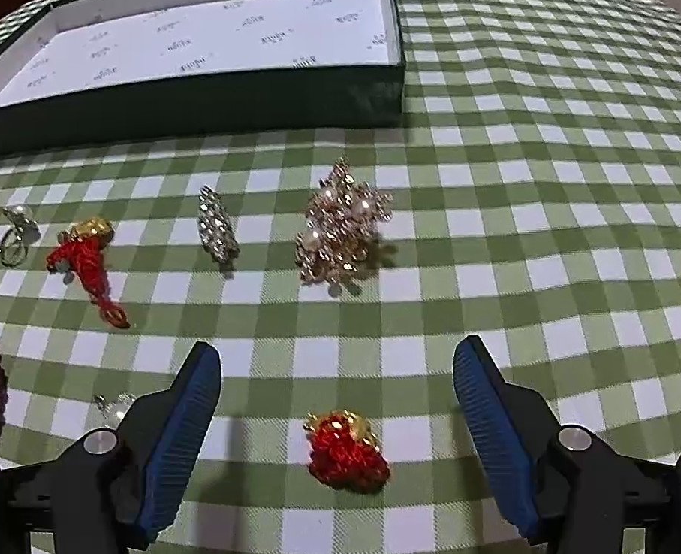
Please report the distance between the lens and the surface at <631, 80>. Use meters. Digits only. 0.247
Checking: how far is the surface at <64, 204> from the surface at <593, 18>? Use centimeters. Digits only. 42.2
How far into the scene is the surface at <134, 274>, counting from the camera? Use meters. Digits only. 0.173
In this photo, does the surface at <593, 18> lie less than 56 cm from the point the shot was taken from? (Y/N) Y
